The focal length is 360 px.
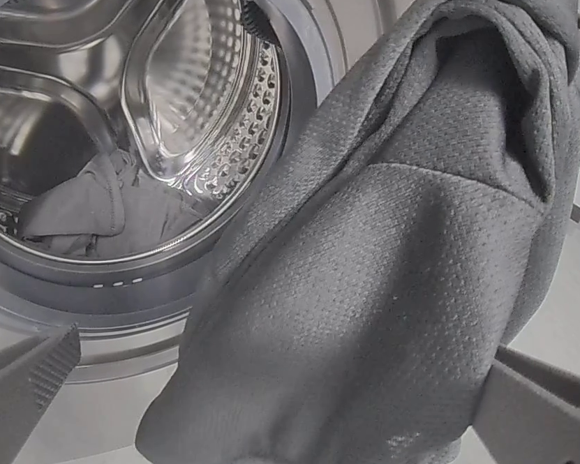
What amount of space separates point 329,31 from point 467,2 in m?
0.20

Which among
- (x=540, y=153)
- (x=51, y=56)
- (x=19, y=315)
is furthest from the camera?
(x=51, y=56)

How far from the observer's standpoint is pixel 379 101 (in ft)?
0.29

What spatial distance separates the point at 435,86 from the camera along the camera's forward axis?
85mm

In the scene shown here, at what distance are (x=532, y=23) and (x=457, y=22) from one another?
0.059ft

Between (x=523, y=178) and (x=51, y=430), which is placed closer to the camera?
(x=523, y=178)

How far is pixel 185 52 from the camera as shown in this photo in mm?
472

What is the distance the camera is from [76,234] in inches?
15.29

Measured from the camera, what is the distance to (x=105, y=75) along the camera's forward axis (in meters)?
0.41

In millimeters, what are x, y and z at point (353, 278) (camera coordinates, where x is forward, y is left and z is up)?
(93, -16, -12)

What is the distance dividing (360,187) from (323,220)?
0.01 meters

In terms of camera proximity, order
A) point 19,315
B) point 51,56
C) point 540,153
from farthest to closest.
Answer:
point 51,56
point 19,315
point 540,153

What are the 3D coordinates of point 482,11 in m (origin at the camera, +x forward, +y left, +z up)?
(0.068, -0.046, 0.047)

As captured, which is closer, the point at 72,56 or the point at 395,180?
the point at 395,180

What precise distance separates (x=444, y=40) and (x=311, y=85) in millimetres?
204

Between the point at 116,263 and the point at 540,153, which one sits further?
the point at 116,263

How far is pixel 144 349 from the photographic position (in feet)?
1.17

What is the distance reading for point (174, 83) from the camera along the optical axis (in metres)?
0.49

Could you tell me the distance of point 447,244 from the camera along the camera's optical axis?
81mm

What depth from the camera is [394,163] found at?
3.44 inches

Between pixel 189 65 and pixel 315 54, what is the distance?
0.32m

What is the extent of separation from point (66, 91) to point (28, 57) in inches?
2.69

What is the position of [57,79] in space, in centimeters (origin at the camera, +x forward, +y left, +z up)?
(38.1, 30.1, 18.6)
